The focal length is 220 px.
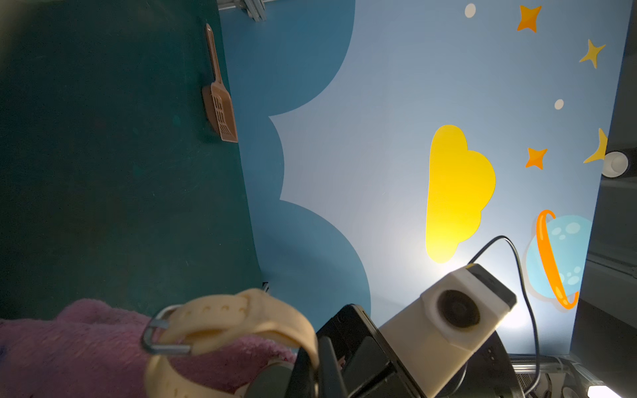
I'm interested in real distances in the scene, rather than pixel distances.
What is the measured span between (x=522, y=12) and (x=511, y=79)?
12.3 cm

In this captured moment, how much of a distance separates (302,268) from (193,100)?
477 millimetres

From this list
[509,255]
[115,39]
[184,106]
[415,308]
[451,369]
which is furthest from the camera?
[509,255]

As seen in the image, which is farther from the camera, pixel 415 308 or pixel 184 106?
pixel 184 106

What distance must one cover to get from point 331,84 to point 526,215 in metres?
0.607

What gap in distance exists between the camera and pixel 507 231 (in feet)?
1.992

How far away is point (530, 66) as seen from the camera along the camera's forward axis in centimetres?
51.5

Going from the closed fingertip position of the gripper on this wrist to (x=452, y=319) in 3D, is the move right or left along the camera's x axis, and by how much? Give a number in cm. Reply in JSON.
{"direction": "right", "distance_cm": 8.2}

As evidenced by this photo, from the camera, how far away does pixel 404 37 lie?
1.700ft

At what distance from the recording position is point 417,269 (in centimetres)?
65.1

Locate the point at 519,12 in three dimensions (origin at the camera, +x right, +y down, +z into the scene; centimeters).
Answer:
(45.3, -42.2, 49.4)

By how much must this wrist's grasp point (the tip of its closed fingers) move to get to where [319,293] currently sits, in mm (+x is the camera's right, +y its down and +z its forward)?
(16, 174, 596)

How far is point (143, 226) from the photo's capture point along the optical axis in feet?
0.882

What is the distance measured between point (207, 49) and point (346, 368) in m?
0.551

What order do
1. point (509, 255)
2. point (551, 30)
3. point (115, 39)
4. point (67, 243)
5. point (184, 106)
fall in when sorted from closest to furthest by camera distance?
point (67, 243) < point (115, 39) < point (184, 106) < point (551, 30) < point (509, 255)

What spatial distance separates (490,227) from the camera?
1.994 ft

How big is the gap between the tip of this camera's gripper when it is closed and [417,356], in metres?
0.093

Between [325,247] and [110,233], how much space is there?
497mm

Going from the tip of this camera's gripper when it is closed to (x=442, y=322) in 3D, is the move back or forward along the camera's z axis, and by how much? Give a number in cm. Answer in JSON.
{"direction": "forward", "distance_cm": 4.1}

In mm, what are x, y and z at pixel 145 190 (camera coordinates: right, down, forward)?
(-209, -30, 276)

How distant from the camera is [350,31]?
52.2 cm

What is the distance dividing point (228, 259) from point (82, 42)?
0.358 meters

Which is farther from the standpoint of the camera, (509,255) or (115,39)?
(509,255)

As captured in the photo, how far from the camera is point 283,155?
60.1cm

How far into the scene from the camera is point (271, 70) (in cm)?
55.3

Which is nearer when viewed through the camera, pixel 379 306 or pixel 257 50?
pixel 257 50

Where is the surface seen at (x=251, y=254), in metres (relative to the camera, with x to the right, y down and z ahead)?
(-0.171, 0.097, 0.607)
